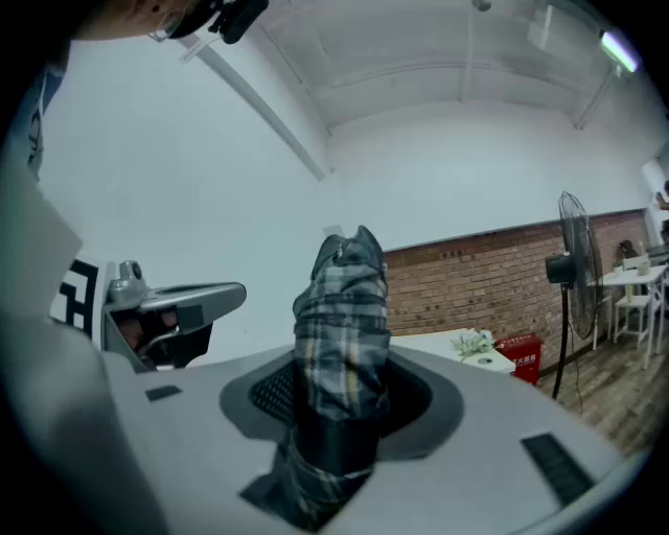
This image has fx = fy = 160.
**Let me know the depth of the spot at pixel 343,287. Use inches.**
3.2 inches

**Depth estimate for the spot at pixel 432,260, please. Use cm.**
122.3 centimetres

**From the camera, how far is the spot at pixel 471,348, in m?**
0.530 metres

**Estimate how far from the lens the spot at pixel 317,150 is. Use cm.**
128.2 centimetres

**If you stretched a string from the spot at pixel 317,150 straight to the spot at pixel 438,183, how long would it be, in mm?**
1128 millimetres

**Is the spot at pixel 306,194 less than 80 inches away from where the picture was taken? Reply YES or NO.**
YES

